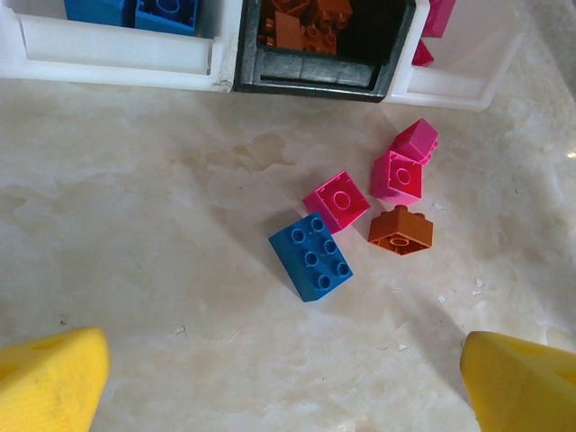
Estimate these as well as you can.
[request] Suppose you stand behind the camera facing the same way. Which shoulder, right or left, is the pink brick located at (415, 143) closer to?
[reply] right
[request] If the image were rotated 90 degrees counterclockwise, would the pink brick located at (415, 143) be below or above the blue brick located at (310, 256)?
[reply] above
